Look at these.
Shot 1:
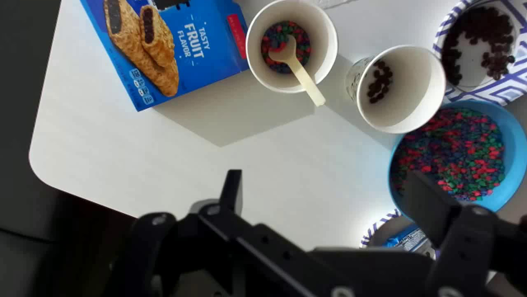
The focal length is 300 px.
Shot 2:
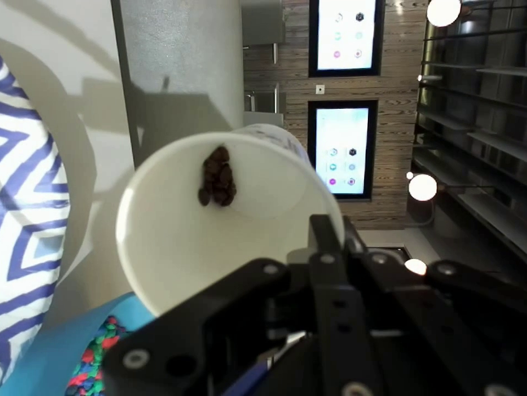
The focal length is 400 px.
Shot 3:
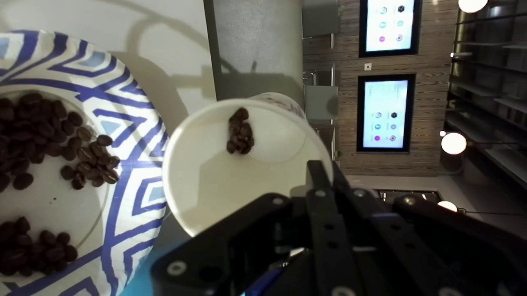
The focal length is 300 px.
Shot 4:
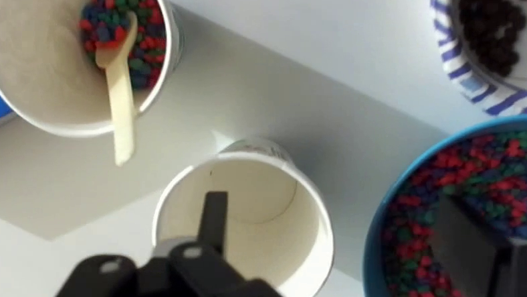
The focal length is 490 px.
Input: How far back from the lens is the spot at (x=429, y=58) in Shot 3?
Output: 339.8 cm
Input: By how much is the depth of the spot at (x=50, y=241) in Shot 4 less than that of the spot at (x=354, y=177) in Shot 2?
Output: 367.8 cm
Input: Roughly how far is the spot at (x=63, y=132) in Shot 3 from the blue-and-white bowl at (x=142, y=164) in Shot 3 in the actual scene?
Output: 5.7 cm
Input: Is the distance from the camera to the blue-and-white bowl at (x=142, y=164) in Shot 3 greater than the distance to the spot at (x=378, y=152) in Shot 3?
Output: nope
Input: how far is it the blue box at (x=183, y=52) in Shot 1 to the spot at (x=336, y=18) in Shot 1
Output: 19.7 cm
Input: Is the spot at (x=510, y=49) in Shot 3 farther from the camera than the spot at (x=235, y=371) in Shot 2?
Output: yep
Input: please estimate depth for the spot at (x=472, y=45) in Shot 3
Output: 340.3 cm
